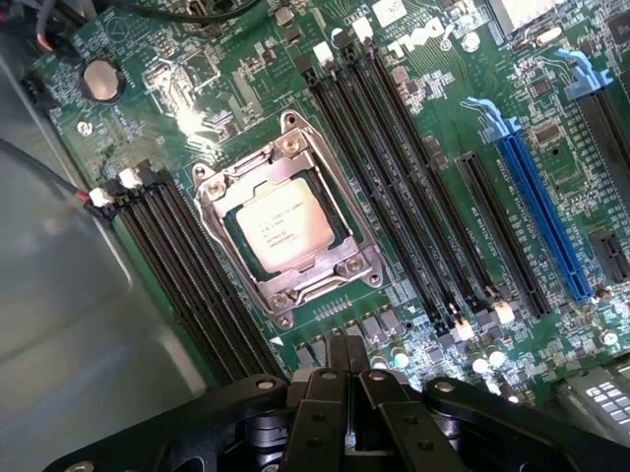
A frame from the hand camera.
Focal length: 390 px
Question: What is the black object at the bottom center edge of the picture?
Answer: It is the robot's or hand-held gripper.

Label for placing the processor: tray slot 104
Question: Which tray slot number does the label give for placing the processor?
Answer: The label gives tray slot 104.

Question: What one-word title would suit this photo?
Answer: Motherboard

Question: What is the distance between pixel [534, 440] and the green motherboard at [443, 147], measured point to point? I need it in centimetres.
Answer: About 14.3 cm.

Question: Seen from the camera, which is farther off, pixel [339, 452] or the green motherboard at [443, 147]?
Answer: The green motherboard at [443, 147].

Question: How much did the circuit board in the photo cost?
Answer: Can't tell from the photo.

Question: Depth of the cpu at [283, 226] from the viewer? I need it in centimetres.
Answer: About 20.1 cm.

